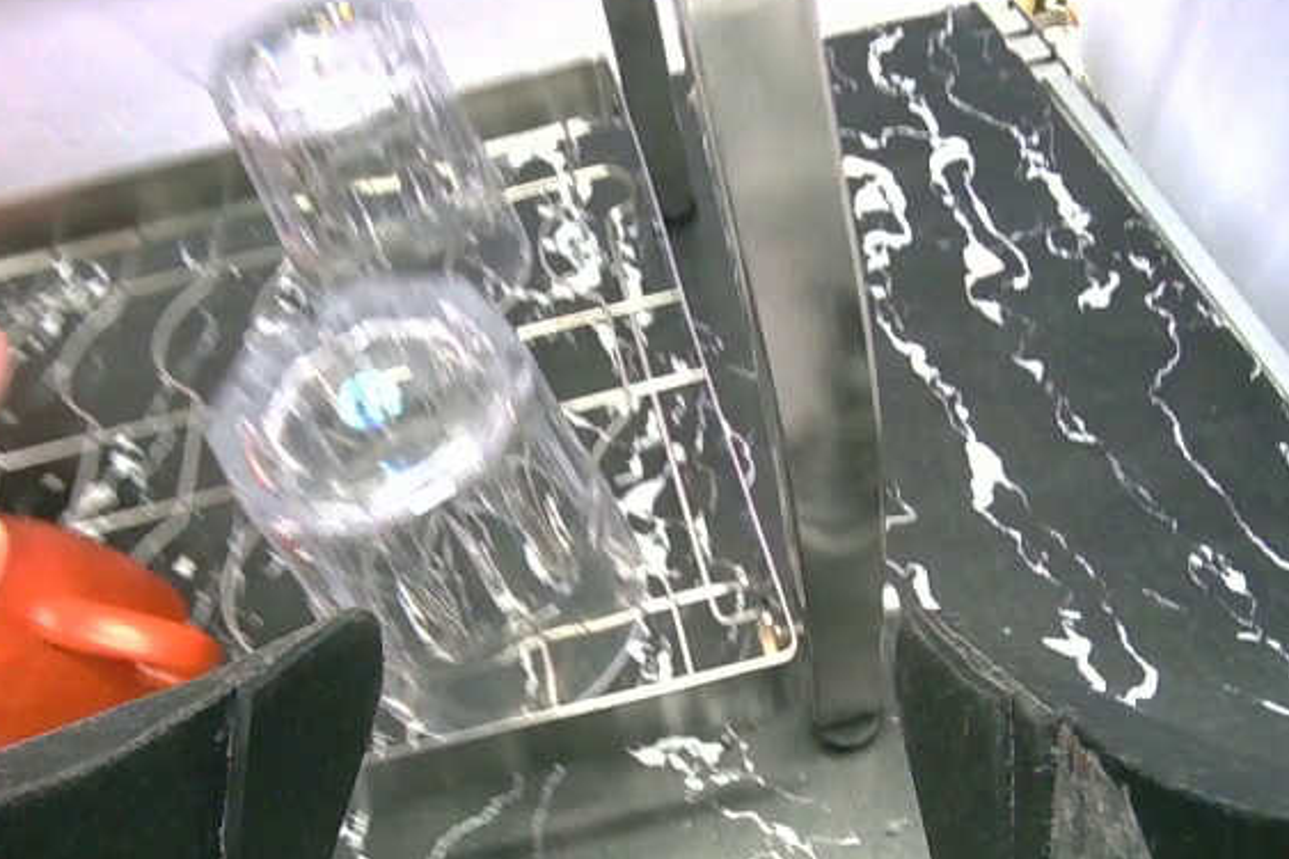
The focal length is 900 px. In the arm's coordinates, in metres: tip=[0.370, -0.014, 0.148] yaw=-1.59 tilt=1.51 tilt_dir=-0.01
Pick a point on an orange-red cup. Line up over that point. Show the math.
Orange-red cup: pixel (67, 631)
Where the gripper would land: (726, 853)
Error right in the image ≈ -0.154 m
Error up in the image ≈ 0.037 m
Image right, in the arm's axes = (cos(yaw), sin(yaw)) = (cos(-1.59), sin(-1.59)) = (-0.019, -1.000)
Image up, in the arm's axes = (-sin(yaw), cos(yaw)) = (1.000, -0.019)
Move = error right × image right + error up × image up = -0.154 × (-0.019, -1.000) + 0.037 × (1.000, -0.019) = (0.040, 0.153) m
Target = tip + move = (0.370, -0.014) + (0.040, 0.153) = (0.410, 0.139) m
Length of the move = √(0.040² + 0.153²) = 0.158 m
Lined up already (within 0.02 m)? 0.158 ≥ 0.02, so no
